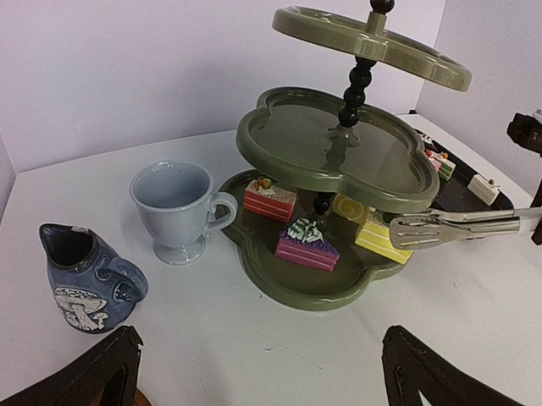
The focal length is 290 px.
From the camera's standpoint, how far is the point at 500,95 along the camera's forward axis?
0.59 m

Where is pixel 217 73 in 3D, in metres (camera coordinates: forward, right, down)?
(0.514, -0.087, -0.240)

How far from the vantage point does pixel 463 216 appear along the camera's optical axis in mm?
245

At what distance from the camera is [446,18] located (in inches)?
25.38

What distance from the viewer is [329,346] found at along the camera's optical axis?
0.26 m

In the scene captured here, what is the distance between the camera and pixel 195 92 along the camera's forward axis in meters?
0.52

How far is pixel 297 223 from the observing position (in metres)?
0.34

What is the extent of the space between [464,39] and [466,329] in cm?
81.1

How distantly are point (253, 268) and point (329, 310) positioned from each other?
9.7cm

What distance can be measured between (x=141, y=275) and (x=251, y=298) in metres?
0.12

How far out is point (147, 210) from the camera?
9.99 inches

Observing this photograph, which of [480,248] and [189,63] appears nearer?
[480,248]

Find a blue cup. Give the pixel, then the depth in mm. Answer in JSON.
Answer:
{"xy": [85, 280], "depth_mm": 210}

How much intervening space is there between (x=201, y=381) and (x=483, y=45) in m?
0.99

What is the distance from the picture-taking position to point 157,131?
0.53 m

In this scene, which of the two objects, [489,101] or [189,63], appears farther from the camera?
[489,101]

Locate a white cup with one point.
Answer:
(174, 207)

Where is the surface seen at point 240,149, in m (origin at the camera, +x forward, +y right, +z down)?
(0.261, -0.020, -0.045)

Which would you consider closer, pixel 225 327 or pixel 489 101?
pixel 225 327
